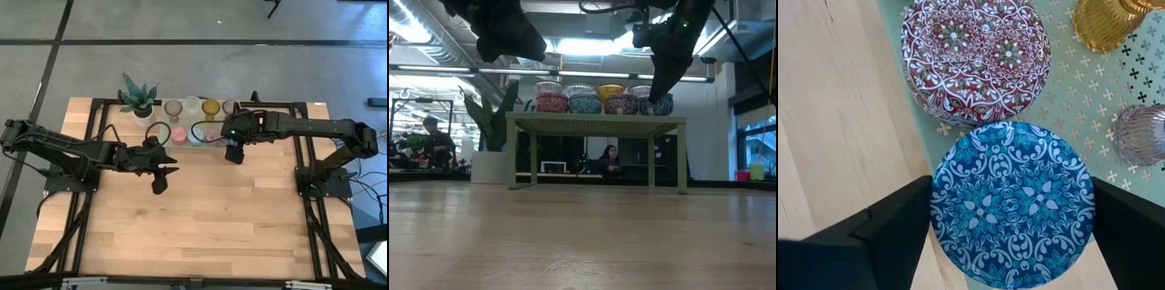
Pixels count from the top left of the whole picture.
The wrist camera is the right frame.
Fingertips to the blue mosaic holder seen at [1012, 205], what's the distance in centimeters? Answer: 1.7
How far must the end effector travel sideways and vertically to aim directly at the red mosaic holder seen at [975, 57] in centimeters? Positive means right and down. Answer: (-1.5, -5.2)
How far ahead of the fingertips is the red mosaic holder seen at [975, 57], measured along the gripper's pointing direction in centimeters? Answer: 0.8
